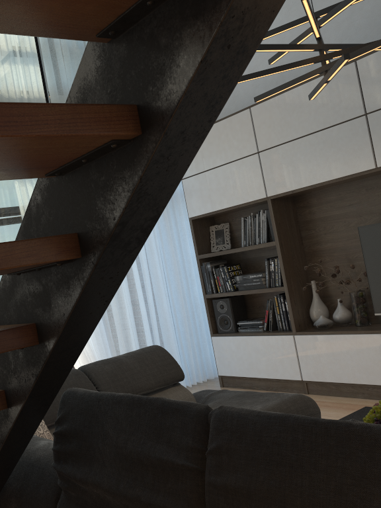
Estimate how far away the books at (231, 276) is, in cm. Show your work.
Edges: (230, 265), (236, 290)
Real span ≈ 24.7 cm
Span in the image = √((236 - 230)² + (290 - 265)²) = 26 px
Focal length ≈ 590 px
Distance from the camera = focal length · real span / span in the image = 590 · 24.7 / 26 = 560.5 cm
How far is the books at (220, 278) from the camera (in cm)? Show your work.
Edges: (218, 264), (222, 292)
Real span ≈ 27.5 cm
Span in the image = √((222 - 218)² + (292 - 264)²) = 28 px
Distance from the camera = focal length · real span / span in the image = 590 · 27.5 / 28 = 579.5 cm
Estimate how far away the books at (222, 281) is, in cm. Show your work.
Edges: (220, 266), (225, 292)
Real span ≈ 25.4 cm
Span in the image = √((225 - 220)² + (292 - 266)²) = 26 px
Distance from the camera = focal length · real span / span in the image = 590 · 25.4 / 26 = 576.4 cm
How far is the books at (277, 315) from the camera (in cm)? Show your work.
Edges: (275, 296), (279, 331)
Real span ≈ 31.4 cm
Span in the image = √((279 - 275)² + (331 - 296)²) = 35 px
Distance from the camera = focal length · real span / span in the image = 590 · 31.4 / 35 = 529.3 cm
